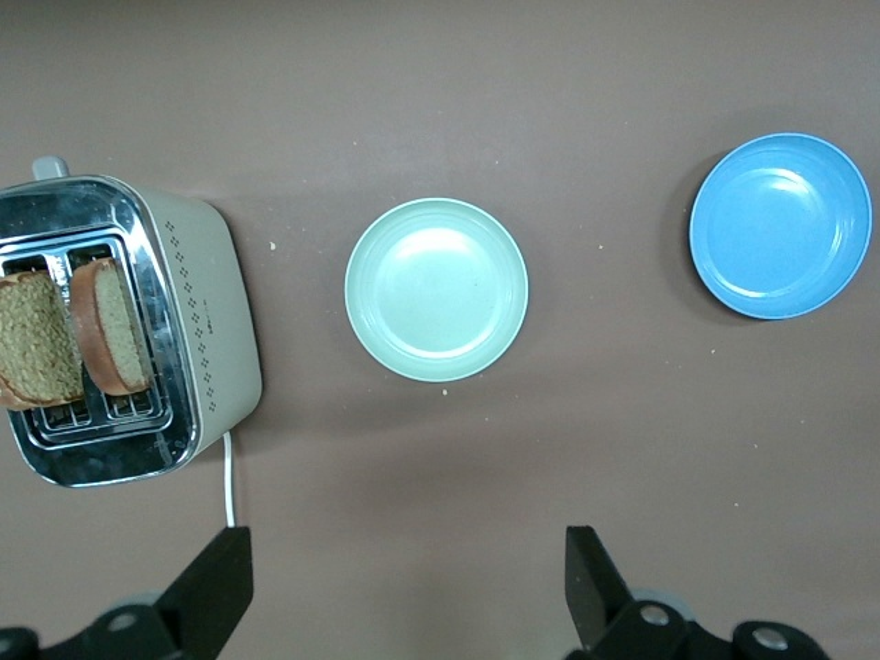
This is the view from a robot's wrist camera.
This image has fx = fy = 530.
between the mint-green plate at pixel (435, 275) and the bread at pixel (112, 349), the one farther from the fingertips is the mint-green plate.
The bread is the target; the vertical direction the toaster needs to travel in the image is down.
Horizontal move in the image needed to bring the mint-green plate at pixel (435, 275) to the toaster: left.
